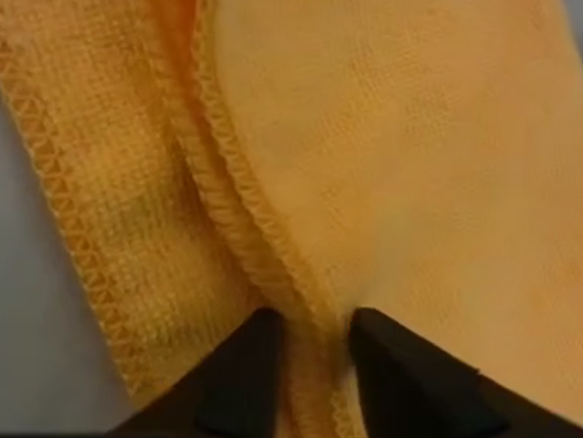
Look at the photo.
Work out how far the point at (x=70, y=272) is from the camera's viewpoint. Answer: 8.6 cm.
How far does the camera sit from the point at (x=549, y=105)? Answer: 17.6 cm.
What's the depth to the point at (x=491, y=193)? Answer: 15.3 cm.
